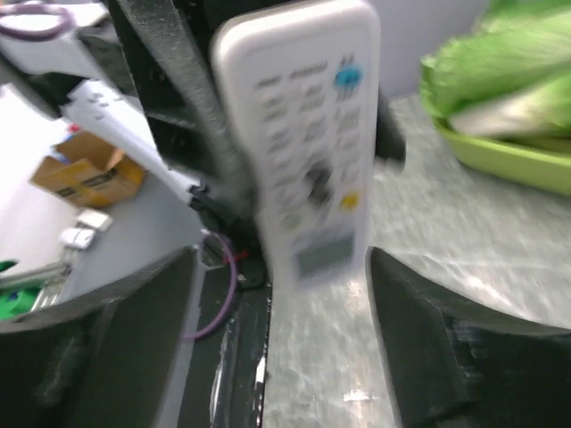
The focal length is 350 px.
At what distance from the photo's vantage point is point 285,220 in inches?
5.31

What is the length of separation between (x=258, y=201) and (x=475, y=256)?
38.2cm

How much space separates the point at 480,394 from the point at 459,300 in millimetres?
32

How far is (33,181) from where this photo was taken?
32.16 inches

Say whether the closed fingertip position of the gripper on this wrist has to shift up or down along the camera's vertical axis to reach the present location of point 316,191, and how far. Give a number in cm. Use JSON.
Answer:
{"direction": "up", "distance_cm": 2.6}

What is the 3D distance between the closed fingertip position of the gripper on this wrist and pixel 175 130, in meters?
0.072

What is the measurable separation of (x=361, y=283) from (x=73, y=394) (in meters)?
0.417

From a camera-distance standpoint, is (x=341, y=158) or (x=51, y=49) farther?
(x=51, y=49)

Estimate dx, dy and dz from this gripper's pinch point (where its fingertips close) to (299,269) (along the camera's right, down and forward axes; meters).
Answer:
(0.009, 0.008, 0.010)

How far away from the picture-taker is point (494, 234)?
0.425 meters

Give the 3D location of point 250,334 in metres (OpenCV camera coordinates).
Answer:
(-0.058, 0.169, 0.482)

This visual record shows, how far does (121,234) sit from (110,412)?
763 millimetres

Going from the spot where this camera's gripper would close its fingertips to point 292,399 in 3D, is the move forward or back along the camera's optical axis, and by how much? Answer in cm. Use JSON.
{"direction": "forward", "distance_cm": 25.8}

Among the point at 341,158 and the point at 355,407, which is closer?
the point at 341,158

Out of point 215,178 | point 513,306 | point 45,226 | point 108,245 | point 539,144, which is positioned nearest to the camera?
point 215,178

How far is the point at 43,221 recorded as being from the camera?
3.302 ft

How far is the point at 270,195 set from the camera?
12.4cm

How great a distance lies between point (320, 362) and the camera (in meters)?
0.420

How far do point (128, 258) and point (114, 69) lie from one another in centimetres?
51.0

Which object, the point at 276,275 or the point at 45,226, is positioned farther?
the point at 45,226

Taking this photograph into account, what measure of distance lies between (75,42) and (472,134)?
43.0cm

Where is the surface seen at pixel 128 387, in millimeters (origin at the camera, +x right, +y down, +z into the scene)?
(-43, 47, 92)

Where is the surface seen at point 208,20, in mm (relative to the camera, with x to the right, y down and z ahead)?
(-36, -82, 148)

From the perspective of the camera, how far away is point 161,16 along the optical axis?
4.71 inches

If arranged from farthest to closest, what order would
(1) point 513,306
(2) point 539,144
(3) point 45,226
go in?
1. (3) point 45,226
2. (2) point 539,144
3. (1) point 513,306

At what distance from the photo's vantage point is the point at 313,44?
95mm

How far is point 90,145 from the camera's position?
849 mm
